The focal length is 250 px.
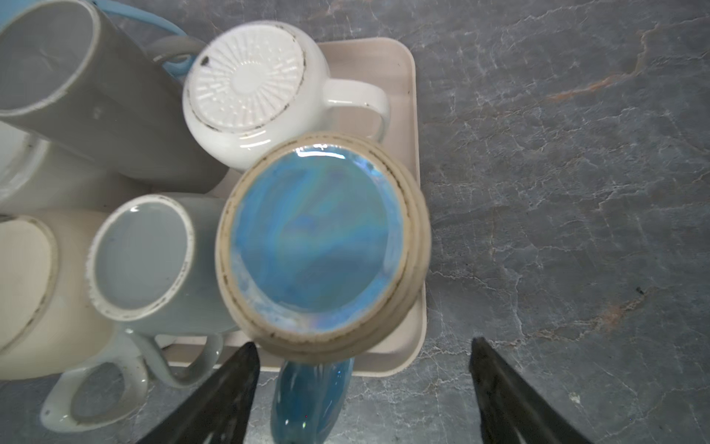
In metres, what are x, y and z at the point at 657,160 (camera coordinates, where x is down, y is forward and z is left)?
(-0.039, 0.197, -0.232)

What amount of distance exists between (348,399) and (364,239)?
146 millimetres

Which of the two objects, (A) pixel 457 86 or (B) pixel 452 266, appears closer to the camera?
(B) pixel 452 266

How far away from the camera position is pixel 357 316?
0.081 m

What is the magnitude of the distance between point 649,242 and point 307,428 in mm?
253

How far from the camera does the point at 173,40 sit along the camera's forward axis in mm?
166

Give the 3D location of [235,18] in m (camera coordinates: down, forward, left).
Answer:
(-0.209, 0.287, 0.148)

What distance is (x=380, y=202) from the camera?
0.295ft

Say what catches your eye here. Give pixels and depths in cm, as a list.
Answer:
- grey marbled counter (575,192): 19.8 cm
- cream plastic tray (403,77): 23.5 cm
- slim grey mug (142,254): 11.1 cm

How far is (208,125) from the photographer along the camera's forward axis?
0.466 ft

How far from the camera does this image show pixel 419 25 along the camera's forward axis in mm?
255

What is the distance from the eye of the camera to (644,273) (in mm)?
178

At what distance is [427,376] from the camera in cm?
17.7

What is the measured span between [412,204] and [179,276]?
100 millimetres

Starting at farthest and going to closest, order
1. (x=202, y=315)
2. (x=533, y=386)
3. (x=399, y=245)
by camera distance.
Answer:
(x=533, y=386), (x=202, y=315), (x=399, y=245)

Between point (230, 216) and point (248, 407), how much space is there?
6.4 centimetres

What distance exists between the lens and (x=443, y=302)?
0.617 ft

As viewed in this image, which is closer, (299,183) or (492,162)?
(299,183)
